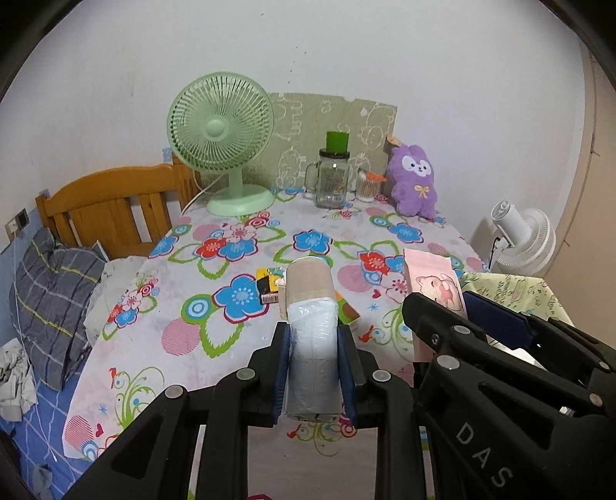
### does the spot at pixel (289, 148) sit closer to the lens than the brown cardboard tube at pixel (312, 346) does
No.

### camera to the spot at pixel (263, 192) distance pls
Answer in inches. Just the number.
22.8

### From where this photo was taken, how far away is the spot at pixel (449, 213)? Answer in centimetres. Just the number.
73.6

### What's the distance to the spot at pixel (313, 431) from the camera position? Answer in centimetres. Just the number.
19.0

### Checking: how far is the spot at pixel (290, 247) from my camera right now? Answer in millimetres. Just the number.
429

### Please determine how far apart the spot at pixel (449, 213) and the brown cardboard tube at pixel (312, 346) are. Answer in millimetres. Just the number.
836

